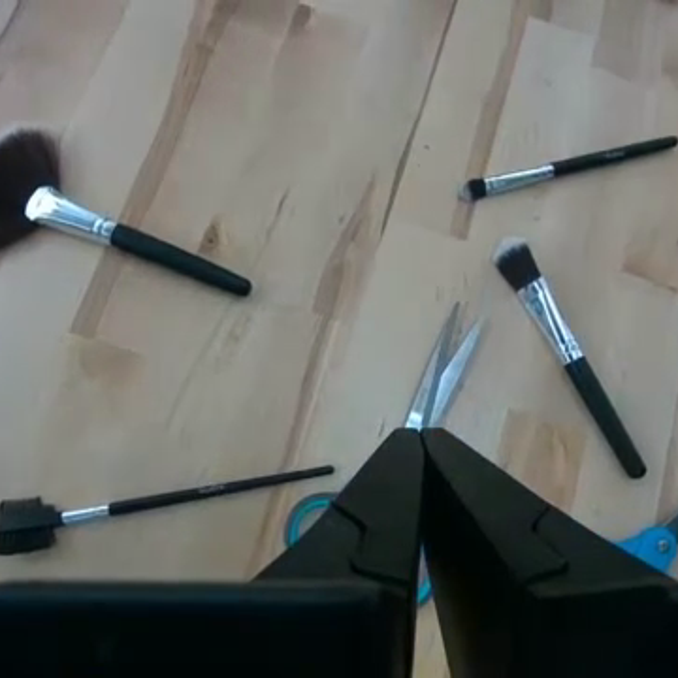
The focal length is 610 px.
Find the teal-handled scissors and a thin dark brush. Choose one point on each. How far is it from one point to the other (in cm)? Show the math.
Teal-handled scissors: pixel (449, 360), depth ≈ 31.2 cm
Thin dark brush: pixel (14, 168), depth ≈ 30.3 cm
Gap in the image plane ≈ 23.9 cm
Depth gap = 31.2 − 30.3 = 0.9 cm
Total distance = √(gap in the image plane² + depth gap²) = √(23.9² + 0.9²) = 23.9 cm
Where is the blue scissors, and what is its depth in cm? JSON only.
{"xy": [654, 545], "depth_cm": 29.8}
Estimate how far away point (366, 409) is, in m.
0.302
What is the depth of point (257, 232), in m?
0.317
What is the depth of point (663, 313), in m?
0.331
